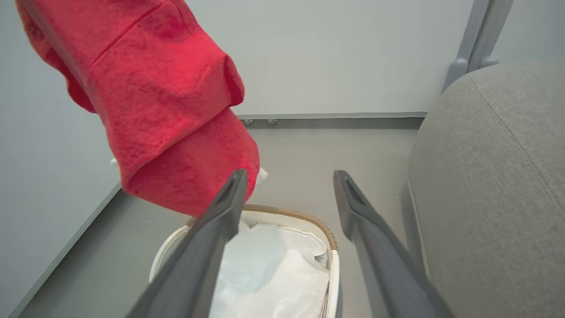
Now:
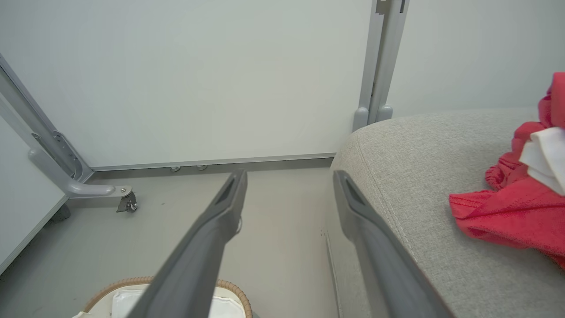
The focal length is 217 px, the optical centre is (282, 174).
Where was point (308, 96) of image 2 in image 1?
[399, 44]
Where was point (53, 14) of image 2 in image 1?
out of view
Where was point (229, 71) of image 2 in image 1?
[315, 16]
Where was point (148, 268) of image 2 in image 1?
hidden
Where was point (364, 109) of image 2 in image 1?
[463, 60]
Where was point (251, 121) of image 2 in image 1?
[331, 73]
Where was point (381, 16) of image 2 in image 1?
out of view
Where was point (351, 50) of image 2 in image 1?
out of view
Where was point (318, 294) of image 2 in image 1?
hidden
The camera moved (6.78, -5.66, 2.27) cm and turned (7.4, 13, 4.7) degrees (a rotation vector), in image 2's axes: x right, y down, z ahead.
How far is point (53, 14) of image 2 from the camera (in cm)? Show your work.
In image 1: out of view, so can't triangulate
Depth ≈ 49.7 cm
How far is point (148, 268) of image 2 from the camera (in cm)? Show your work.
In image 1: hidden, so can't triangulate
Depth ≈ 59.5 cm
